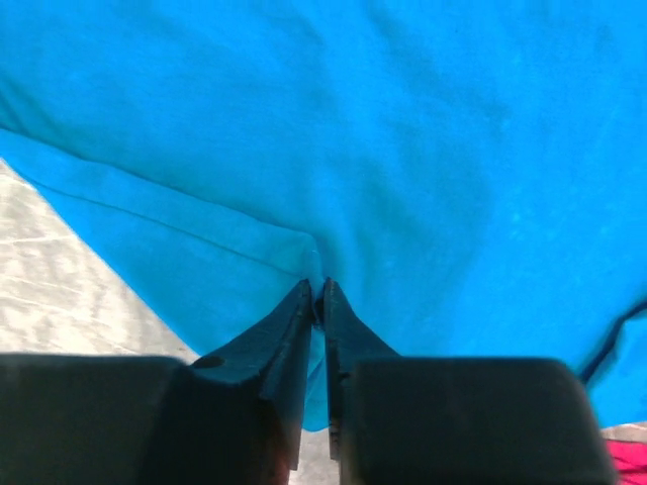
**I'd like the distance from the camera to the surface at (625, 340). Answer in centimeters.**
about 18.4 centimeters

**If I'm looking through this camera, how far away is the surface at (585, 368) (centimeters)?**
about 20.1 centimeters

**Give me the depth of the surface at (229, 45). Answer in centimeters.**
about 12.2 centimeters

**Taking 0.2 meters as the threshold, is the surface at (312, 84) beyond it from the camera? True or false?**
false

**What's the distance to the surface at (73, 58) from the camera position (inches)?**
about 4.7 inches

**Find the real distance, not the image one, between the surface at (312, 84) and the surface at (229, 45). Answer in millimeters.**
about 28 millimeters

